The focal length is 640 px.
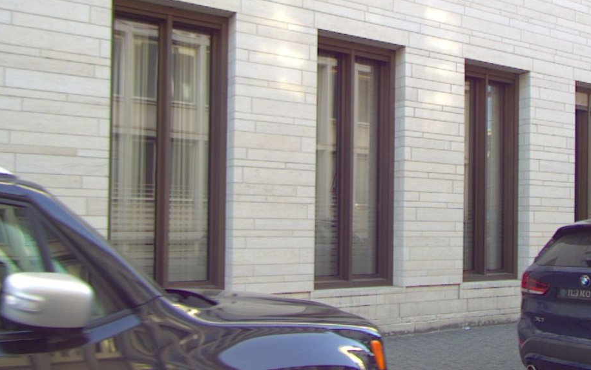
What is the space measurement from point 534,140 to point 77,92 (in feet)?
21.7

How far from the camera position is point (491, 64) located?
9421 mm

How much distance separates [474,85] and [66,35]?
19.1 ft

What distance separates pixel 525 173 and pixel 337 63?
135 inches

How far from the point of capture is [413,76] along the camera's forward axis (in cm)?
835

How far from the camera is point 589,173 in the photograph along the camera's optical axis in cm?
1103

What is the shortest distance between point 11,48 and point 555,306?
17.1ft

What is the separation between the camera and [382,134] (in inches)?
333

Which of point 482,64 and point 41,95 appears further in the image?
point 482,64

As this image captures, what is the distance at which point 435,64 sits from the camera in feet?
28.3

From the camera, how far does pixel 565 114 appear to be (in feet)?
32.6

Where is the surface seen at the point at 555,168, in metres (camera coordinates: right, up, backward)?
(4.06, 0.25, -9.77)

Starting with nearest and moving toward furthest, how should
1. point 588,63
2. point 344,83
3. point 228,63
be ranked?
point 228,63, point 344,83, point 588,63

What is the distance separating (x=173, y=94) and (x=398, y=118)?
115 inches

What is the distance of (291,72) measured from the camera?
7478mm

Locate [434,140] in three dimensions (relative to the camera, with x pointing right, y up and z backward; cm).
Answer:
(187, 58, -853)

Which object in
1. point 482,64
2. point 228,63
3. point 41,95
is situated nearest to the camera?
point 41,95

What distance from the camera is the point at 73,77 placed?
6.26m

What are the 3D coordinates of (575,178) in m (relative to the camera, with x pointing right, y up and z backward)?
(4.74, 0.10, -10.54)

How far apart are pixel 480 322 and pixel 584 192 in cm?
377

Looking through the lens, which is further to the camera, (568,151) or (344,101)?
(568,151)

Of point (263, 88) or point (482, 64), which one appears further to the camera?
point (482, 64)

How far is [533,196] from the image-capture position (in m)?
9.54
